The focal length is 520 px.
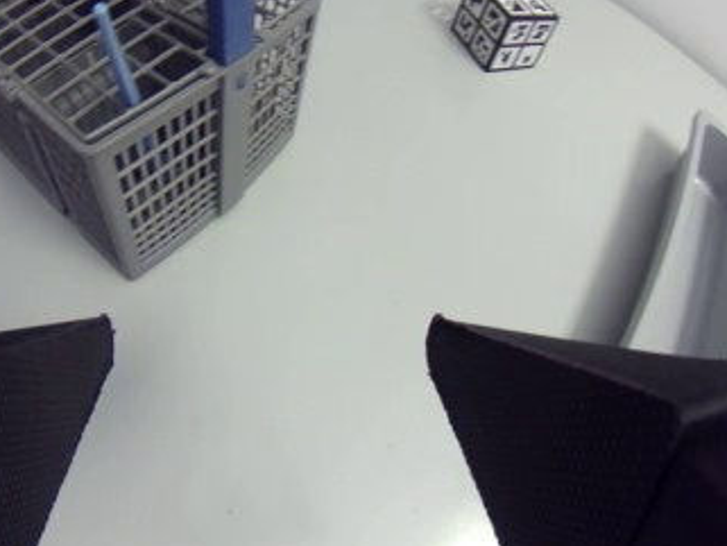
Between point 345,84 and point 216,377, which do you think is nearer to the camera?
point 216,377

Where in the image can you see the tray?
(725, 248)

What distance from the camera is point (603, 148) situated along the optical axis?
0.396m

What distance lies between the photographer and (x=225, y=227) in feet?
0.940

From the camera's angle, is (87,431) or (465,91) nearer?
(87,431)

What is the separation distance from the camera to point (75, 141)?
15.5 centimetres

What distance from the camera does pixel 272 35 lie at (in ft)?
0.649

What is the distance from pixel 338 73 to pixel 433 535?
31.4 cm

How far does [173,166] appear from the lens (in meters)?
0.211

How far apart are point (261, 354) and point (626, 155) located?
1.131 ft

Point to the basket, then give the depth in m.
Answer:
(127, 87), 0.158 m

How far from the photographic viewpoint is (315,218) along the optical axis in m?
0.303

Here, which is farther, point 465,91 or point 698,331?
point 465,91

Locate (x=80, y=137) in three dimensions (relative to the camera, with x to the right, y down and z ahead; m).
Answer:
(-0.098, -0.046, 0.155)

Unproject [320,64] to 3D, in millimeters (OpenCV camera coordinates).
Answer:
(-30, -156, 364)

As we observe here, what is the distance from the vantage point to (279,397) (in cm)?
25.3

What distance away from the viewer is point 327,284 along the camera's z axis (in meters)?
0.287

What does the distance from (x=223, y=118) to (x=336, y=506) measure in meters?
0.190

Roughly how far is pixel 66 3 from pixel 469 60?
32.4cm
